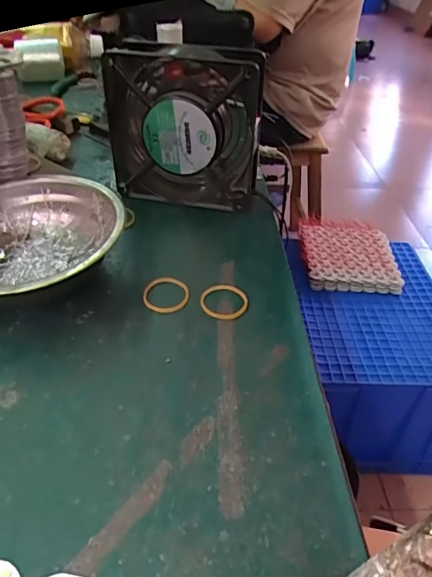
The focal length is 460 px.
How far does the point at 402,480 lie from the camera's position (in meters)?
1.02

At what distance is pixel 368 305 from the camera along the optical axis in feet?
3.45

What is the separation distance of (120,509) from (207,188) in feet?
0.88

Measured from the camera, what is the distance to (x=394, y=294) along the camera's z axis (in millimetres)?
1073

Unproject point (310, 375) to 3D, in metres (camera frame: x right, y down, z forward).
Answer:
(0.053, 0.049, 0.257)

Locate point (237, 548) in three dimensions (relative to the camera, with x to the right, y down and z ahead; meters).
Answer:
(0.009, 0.106, 0.187)

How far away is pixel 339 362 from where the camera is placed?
2.983 feet

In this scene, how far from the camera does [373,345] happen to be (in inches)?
37.64

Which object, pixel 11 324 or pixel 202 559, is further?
pixel 11 324

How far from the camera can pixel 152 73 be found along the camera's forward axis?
0.36 meters

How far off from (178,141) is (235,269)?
0.12 meters

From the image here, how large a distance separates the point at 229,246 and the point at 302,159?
3.224 feet

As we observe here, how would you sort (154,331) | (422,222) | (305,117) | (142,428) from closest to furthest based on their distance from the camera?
(142,428) → (154,331) → (305,117) → (422,222)

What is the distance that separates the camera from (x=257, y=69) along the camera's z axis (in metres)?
0.33

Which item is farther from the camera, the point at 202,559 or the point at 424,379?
the point at 424,379

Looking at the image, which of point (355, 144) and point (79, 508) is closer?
point (79, 508)

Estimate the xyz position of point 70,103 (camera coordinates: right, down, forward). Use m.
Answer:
(-0.210, -0.266, 0.659)

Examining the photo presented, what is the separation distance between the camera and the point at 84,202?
33.9 centimetres

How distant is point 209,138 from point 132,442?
24.0 cm

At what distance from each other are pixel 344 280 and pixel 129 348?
2.879ft

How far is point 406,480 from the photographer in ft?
3.33

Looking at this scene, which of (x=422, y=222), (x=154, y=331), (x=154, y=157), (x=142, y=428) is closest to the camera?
(x=142, y=428)

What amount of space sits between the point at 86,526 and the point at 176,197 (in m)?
0.28
